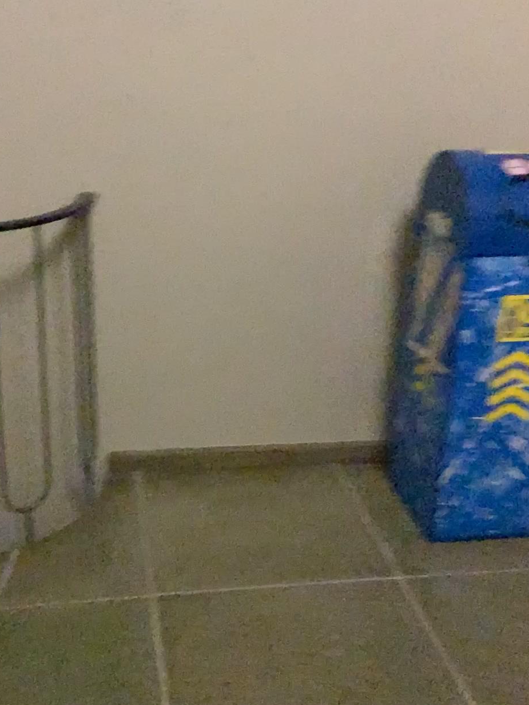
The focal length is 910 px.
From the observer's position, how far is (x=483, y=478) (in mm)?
2624

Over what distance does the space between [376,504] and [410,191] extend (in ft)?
3.23

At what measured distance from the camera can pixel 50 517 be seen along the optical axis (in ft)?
9.28

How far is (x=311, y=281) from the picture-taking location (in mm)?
2880

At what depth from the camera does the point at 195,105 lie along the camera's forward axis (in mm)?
2640

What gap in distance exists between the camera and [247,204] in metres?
2.77

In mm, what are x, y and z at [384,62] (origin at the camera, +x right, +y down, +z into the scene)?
(349, -844, 2700)

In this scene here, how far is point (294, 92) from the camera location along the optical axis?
268 centimetres

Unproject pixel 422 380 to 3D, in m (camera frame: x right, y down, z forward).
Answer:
(0.44, 0.08, 2.56)

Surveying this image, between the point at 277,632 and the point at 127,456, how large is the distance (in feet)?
3.19

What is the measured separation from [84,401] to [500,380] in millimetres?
1267

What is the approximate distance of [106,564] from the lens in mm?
2507

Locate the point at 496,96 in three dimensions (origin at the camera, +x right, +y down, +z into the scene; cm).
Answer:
(69, -76, 278)

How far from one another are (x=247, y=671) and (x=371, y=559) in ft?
1.98

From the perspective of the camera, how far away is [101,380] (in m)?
2.88

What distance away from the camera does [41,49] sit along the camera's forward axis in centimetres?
251

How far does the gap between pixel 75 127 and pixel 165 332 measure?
68 centimetres

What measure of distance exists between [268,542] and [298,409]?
54cm
